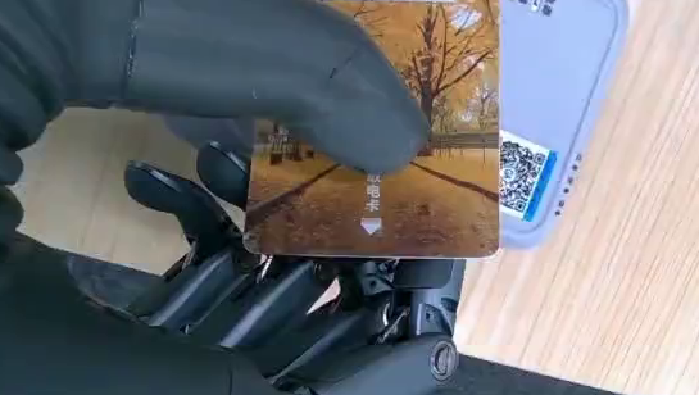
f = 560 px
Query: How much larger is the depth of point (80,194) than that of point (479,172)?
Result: 5.8 centimetres
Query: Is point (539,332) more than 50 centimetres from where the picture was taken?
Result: no
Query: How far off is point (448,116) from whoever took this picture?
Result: 12.2 centimetres
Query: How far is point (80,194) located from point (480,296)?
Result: 13.8 centimetres
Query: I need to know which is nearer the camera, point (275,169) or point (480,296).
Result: point (275,169)
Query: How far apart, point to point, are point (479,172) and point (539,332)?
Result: 11.5 centimetres
